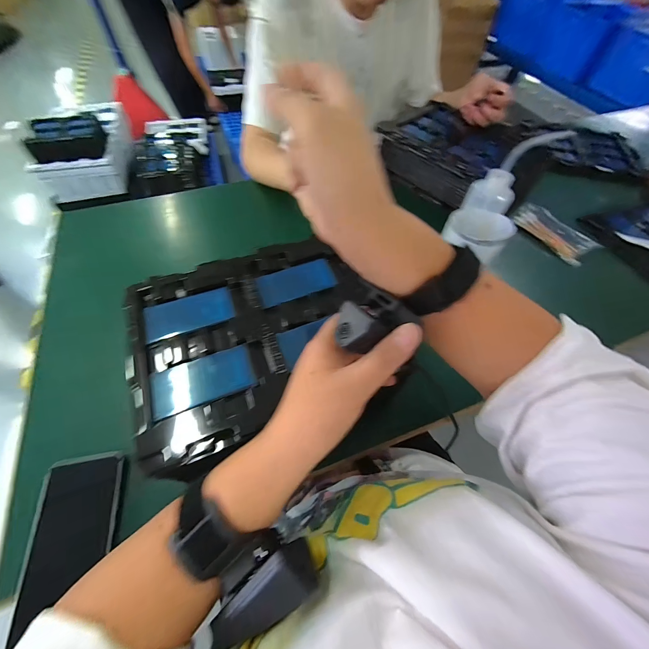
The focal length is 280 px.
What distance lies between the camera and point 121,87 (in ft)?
5.826

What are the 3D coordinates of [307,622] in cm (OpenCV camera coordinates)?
(-1.0, 17.9, 17.1)

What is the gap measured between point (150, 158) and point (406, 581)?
5.810 feet

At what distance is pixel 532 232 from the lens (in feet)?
1.821

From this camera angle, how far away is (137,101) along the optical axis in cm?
187.3

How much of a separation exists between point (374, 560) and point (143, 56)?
8.838 ft

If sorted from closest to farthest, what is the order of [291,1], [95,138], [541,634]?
[541,634], [291,1], [95,138]

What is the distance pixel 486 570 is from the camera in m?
0.151

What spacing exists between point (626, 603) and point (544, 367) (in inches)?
4.98

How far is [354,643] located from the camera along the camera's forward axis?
15.3 cm

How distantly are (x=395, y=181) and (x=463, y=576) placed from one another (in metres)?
0.691

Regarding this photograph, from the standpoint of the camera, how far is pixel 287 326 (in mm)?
317

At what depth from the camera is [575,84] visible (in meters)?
1.802

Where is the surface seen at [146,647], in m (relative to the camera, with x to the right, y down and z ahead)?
(-0.100, 0.180, 0.159)

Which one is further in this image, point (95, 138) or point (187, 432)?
point (95, 138)

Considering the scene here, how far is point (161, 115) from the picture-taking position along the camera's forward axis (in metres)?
2.016

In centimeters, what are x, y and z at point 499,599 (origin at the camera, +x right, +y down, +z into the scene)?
(8.5, 13.3, 13.8)

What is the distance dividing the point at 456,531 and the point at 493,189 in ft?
1.550

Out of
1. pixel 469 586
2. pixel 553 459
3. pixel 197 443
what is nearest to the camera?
pixel 469 586

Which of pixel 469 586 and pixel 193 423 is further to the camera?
pixel 193 423

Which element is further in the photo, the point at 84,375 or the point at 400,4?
the point at 400,4

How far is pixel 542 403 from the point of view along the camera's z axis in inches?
7.78

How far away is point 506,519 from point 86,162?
1.813 m
